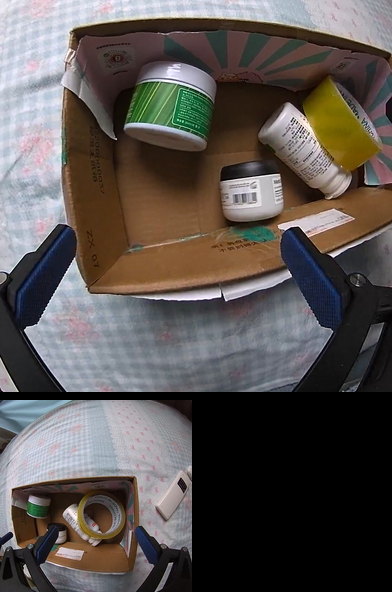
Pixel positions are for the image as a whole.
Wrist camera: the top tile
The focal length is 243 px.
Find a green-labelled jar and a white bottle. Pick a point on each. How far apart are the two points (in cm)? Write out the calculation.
Green-labelled jar: pixel (170, 106), depth ≈ 15.0 cm
White bottle: pixel (302, 150), depth ≈ 18.4 cm
Offset across the image ≈ 11.1 cm
Depth offset = 18.4 − 15.0 = 3.4 cm
Straight-line distance = √(offset across the image² + depth offset²) = √(11.1² + 3.4²) = 11.6 cm
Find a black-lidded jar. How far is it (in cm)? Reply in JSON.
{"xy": [250, 191], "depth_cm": 17.1}
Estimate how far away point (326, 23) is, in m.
0.229
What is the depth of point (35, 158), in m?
0.192
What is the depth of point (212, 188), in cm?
20.7
